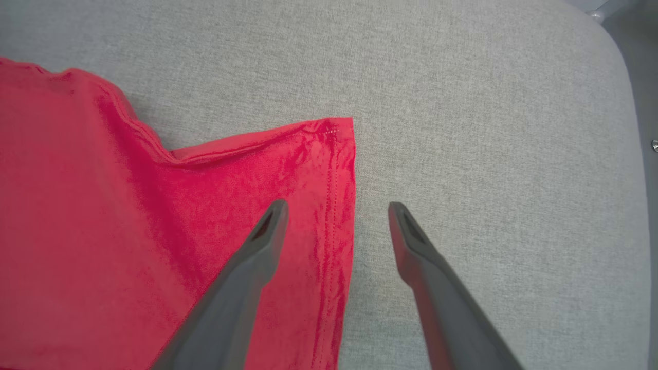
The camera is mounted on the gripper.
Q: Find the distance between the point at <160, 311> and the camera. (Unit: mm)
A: Approximately 141 mm
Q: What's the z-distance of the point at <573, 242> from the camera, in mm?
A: Approximately 182 mm
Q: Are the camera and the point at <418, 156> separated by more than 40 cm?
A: Nope
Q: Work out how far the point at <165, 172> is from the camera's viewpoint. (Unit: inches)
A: Approximately 6.0 in
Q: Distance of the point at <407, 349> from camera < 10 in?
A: Yep
